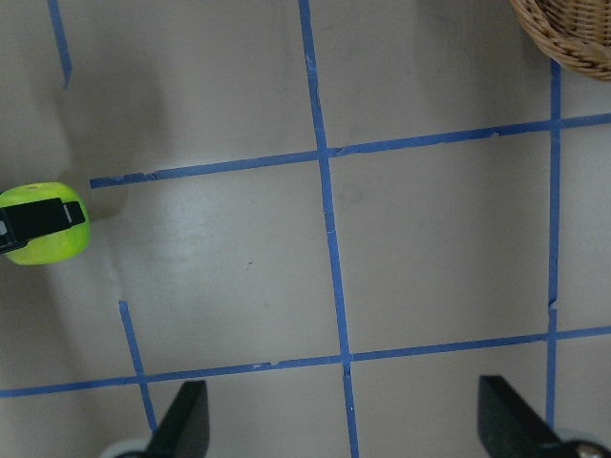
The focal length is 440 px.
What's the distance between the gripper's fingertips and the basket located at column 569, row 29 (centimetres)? About 42.1 cm
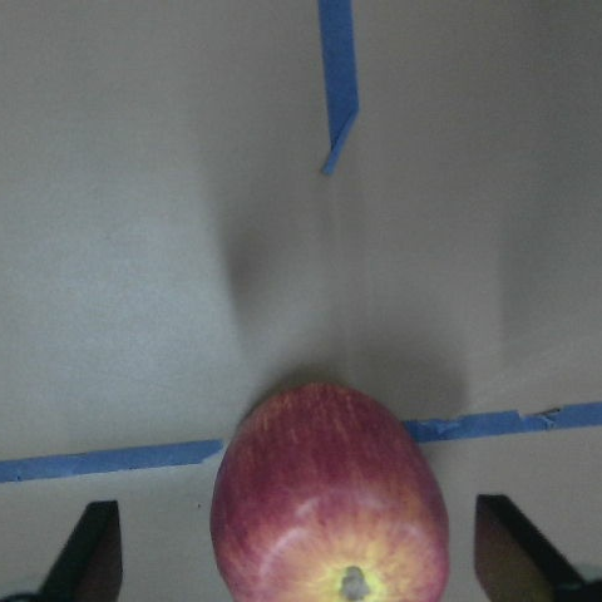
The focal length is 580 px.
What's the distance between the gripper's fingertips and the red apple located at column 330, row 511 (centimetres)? About 1.3 cm
